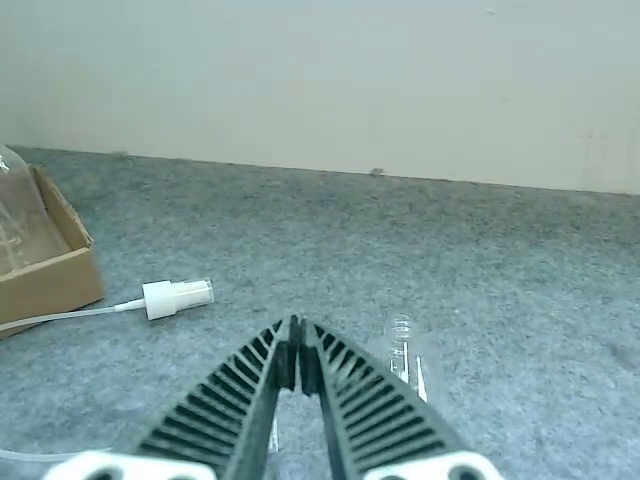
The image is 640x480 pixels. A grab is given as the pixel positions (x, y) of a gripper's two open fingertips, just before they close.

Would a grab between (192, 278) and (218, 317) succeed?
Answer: Yes

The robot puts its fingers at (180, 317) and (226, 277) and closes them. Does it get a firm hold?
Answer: No

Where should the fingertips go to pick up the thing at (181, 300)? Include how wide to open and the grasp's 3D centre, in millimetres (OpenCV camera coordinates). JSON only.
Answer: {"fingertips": [[159, 278], [194, 332]], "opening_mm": 60, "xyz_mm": [-99, 41, 288]}

